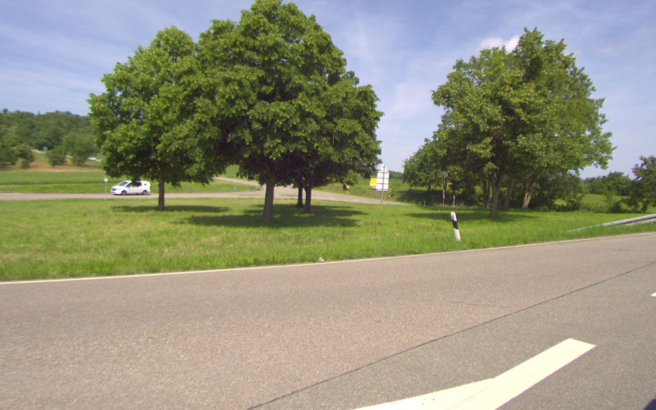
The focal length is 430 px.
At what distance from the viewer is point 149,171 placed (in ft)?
104

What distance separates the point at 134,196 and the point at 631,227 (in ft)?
179

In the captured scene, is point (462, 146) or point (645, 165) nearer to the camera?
point (462, 146)

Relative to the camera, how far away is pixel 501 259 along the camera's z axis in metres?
9.57

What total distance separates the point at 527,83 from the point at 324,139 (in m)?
14.3

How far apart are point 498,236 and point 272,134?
930 cm

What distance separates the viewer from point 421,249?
10918mm

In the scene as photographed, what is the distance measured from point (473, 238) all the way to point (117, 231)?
44.8 ft

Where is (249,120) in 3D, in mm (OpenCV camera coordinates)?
(-3075, -3196, 16714)

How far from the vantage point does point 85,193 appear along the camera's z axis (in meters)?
55.0

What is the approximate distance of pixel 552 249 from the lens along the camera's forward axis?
11.2 meters

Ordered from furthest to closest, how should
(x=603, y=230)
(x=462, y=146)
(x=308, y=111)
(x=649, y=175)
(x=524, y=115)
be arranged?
(x=649, y=175), (x=462, y=146), (x=524, y=115), (x=308, y=111), (x=603, y=230)

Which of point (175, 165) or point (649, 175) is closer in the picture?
point (175, 165)

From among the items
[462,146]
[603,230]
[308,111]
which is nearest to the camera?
[603,230]

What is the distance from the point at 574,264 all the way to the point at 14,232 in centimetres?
1805

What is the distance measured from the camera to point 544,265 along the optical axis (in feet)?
28.8

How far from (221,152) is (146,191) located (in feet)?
149

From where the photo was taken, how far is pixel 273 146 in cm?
1680

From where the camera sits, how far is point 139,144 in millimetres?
28487

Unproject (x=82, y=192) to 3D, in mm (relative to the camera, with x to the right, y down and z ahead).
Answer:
(-31443, -1561, 54633)

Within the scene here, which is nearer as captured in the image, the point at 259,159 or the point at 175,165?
the point at 259,159

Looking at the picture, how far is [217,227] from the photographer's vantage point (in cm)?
1962

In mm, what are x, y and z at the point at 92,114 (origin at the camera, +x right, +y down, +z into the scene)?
(-16412, -6046, 29539)
